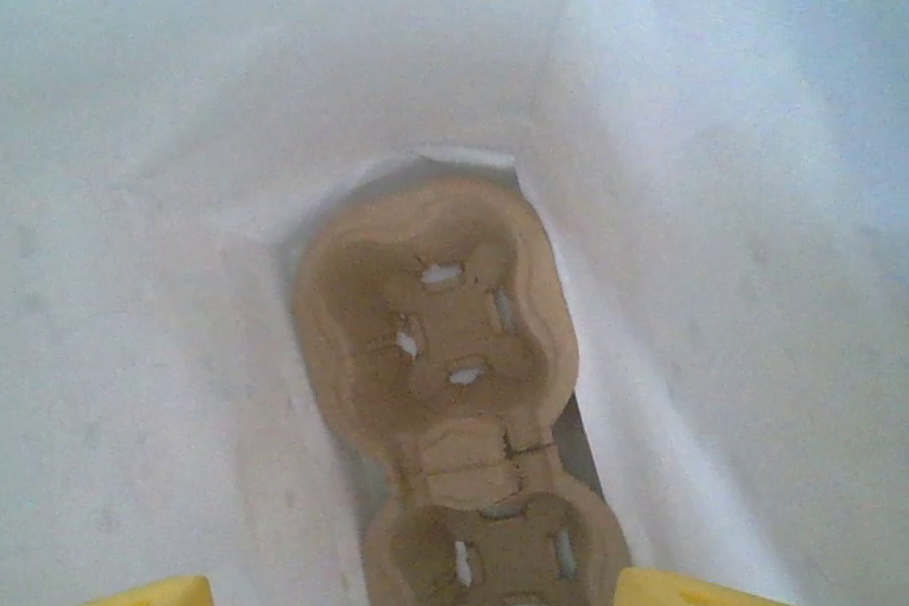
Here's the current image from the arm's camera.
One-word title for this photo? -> Carrier
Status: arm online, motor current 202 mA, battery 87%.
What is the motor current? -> The motor current is 202 mA.
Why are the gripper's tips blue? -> They aren't blue; the tips at the bottom edge are yellow.
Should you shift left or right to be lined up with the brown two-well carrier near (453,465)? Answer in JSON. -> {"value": "right"}
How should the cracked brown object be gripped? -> Gently, by its rim, avoiding the cracks.
